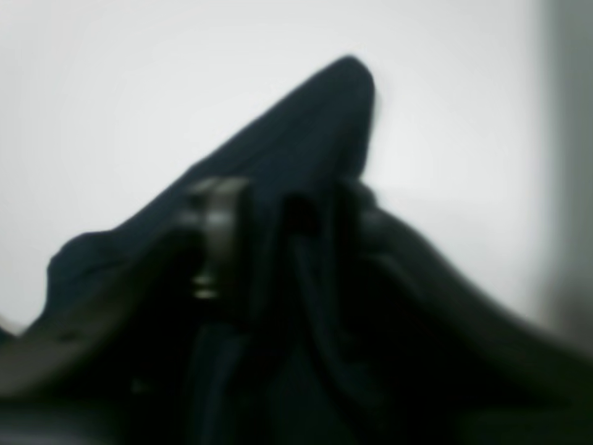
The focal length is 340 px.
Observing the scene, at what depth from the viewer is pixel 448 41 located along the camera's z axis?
108mm

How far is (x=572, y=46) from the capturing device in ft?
0.301

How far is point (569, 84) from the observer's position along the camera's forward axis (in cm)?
9.0

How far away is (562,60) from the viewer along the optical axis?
0.303 feet

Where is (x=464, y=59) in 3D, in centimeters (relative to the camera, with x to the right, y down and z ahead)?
(5.1, -5.0, 10.5)

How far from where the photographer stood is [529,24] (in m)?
0.098

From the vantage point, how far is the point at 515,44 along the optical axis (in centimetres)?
9.9

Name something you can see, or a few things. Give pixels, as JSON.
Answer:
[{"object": "T-shirt", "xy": [313, 124]}]

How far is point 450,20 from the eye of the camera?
109mm

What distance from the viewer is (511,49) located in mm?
99
